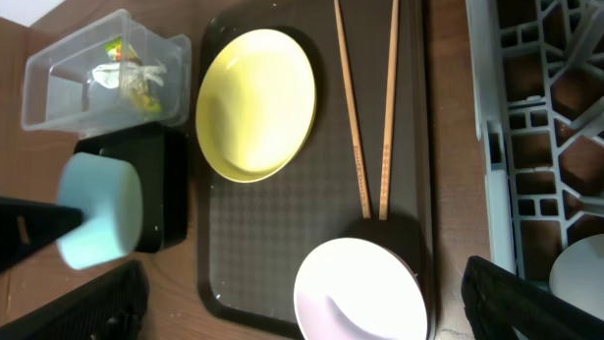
Operator: How far is the surface at [443, 101] from me, looking through this camera?
Robot: 28.7 centimeters.
Operator: How far apart, point to point, are the surface at [305, 175] and the surface at [410, 136]?
Robot: 11.9 centimeters.
Operator: What's the camera's distance to the surface at [410, 13]?
Robot: 30.6 centimeters.
Operator: What's the straight distance from the surface at [208, 319] over to the surface at [476, 250]?
Robot: 34.2 centimeters.
Operator: Is the surface at [476, 250] located more distant from the camera compared to the surface at [208, 319]?
Robot: No.
Operator: Compute the depth of the surface at [305, 175] in camera coordinates.
Robot: 35.7 centimeters.
Operator: How far is it from the surface at [217, 223] over to the surface at [443, 101]?
Robot: 30.7 centimeters.
Operator: the surface at [217, 223] or the surface at [410, 136] nearer to camera
Robot: The surface at [410, 136].
